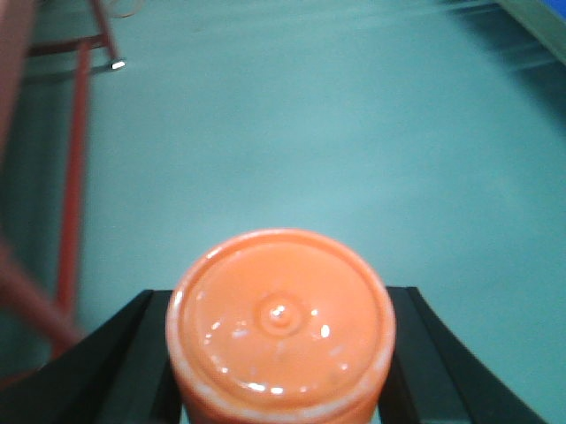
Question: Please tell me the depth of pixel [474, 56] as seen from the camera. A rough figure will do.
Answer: 72 inches

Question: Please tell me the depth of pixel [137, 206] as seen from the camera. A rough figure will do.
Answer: 57 inches

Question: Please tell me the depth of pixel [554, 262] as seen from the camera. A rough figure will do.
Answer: 47 inches

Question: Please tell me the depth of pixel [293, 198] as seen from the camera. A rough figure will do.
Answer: 58 inches

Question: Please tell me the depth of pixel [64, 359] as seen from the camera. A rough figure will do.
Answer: 4 inches

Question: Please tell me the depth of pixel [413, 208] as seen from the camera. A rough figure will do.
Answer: 57 inches

